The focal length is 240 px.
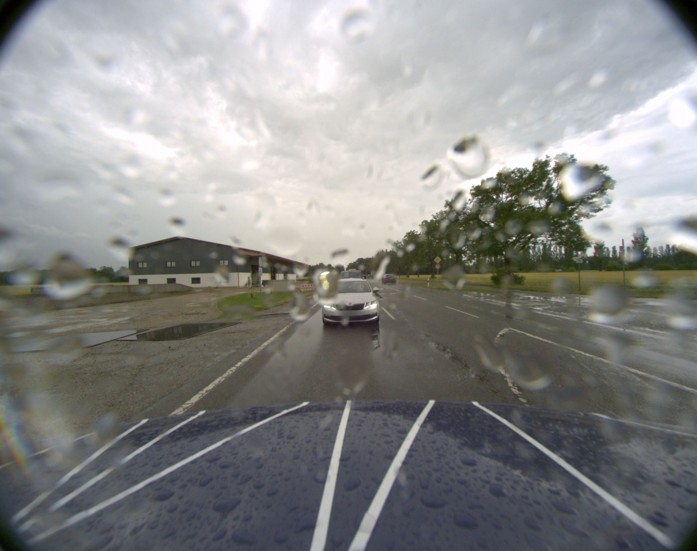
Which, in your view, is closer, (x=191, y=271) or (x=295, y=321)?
(x=295, y=321)

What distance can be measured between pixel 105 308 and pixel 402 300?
2360 centimetres

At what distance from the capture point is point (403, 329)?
7303 mm

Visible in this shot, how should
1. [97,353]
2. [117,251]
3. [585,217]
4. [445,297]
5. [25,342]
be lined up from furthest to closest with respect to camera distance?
[117,251] > [585,217] > [445,297] > [25,342] > [97,353]

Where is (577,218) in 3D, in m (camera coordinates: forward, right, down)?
(21.72, 20.16, -5.32)

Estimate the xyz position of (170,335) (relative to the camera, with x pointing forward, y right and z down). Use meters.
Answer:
(8.66, -6.34, 2.01)

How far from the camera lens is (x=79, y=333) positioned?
416 inches

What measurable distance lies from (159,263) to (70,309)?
3486 cm

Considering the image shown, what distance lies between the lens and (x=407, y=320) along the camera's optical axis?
862 centimetres

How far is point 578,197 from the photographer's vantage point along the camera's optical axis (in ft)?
80.2

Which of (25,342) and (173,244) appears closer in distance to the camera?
(25,342)

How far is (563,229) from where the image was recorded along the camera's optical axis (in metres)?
23.1

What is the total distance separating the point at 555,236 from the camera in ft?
71.8

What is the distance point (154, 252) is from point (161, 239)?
11.7ft

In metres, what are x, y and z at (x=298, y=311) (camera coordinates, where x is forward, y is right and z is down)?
(11.91, -2.47, 1.60)

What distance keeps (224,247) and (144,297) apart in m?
22.8

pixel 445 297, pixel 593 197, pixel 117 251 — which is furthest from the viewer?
pixel 117 251

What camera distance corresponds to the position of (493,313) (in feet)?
32.1

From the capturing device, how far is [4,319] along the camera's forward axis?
15566 millimetres

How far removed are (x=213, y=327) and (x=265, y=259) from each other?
59526mm

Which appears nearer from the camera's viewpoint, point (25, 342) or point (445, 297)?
point (25, 342)

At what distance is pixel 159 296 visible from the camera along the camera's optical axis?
1142 inches

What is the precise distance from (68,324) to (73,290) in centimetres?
3358
